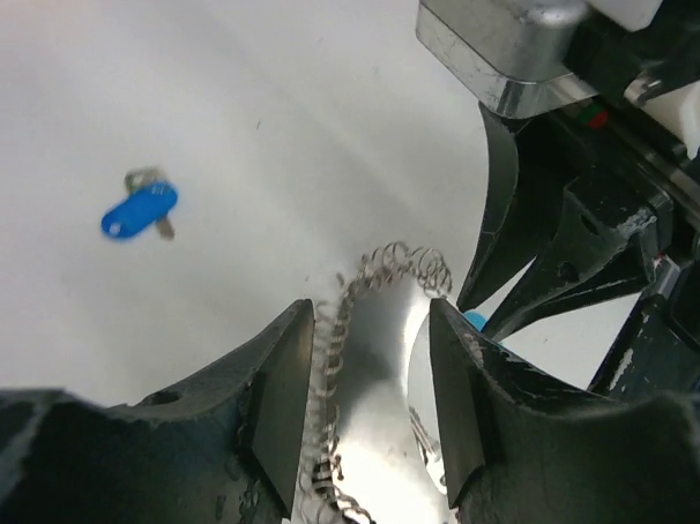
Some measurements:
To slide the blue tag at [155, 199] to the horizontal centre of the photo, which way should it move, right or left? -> right
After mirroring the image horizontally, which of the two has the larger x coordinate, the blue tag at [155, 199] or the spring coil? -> the blue tag
